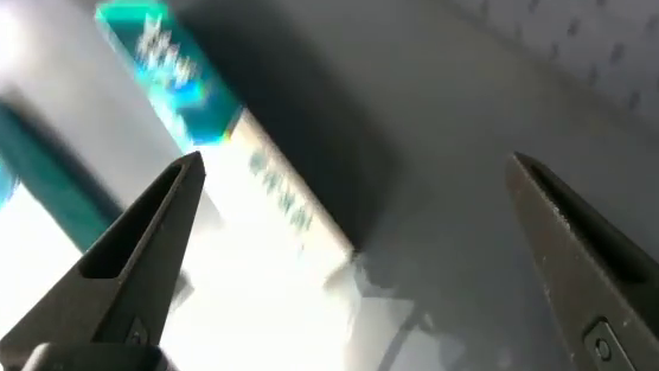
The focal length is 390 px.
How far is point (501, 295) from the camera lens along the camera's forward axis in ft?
0.761

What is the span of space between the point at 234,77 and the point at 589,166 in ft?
0.814

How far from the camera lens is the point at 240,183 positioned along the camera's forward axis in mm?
214

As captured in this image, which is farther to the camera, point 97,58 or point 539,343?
point 97,58

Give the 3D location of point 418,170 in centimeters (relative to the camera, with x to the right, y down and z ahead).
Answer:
(5.9, -1.0, 25.8)

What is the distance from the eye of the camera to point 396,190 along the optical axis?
0.840 feet

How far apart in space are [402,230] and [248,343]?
0.118 metres

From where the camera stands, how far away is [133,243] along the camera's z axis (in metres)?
0.090

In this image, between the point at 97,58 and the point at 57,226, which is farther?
the point at 97,58

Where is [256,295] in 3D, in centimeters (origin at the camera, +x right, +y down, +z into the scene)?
(-4.6, 7.0, 24.5)

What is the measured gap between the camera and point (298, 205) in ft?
0.701

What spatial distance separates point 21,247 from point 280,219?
0.145 m

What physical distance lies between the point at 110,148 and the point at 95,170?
0.018 meters

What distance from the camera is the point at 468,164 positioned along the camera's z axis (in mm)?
255

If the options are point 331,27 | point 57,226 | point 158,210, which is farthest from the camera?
point 331,27

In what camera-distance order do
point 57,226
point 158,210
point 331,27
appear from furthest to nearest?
point 331,27 > point 57,226 > point 158,210

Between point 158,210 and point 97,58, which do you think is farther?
point 97,58

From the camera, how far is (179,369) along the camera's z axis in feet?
0.782

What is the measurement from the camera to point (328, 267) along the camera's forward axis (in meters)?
0.235

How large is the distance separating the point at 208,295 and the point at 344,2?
0.769 feet

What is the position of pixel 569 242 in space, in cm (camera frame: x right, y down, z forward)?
(5.5, 1.3, 9.0)

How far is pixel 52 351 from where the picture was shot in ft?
0.203

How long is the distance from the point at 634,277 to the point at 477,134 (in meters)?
0.189
